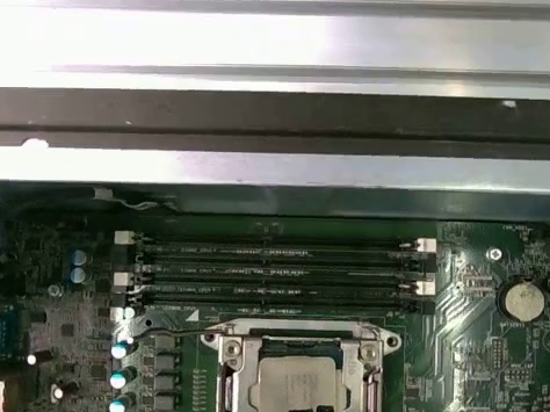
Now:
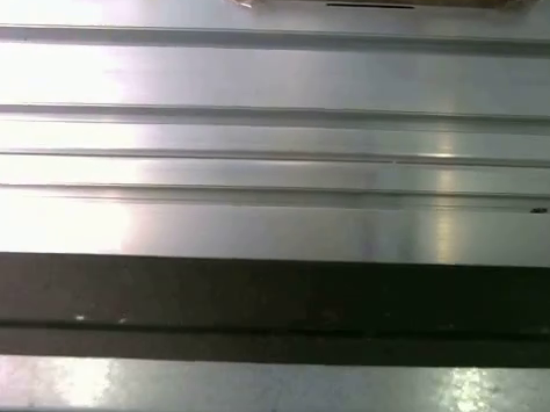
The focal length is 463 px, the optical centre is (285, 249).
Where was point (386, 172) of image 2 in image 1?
hidden
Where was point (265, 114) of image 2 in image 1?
[261, 71]
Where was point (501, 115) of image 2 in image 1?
[468, 70]
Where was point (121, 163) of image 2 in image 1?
hidden
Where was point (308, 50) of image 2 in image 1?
[298, 15]
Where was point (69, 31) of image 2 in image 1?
[92, 1]
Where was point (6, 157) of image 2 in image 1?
hidden
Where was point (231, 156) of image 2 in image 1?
hidden
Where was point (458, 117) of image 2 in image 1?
[430, 72]
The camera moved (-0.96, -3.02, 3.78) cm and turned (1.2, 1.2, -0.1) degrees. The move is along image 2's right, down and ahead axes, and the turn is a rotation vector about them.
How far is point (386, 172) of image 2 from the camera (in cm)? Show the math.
Same point in image 1: hidden, so can't triangulate
Depth ≈ 23.4 cm
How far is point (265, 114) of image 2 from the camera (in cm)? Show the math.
Same point in image 1: (261, 71)
Lens distortion: small
Corrected for the turn = (261, 71) rotated by (-1.2, -1.2, 0.1) degrees = (252, 82)
Shift in y = 82 − 114 = -32 px
Pixels from centre = 82 − 249 = -167 px
Depth = (focal length × move down − pixels from centre × move ahead) ÷ shift = (463 × (-3.02) − (-167) × 3.78) ÷ (-32) = (-1398.26 − (-631.26)) ÷ (-32) = -767 ÷ (-32) = 24.0 cm
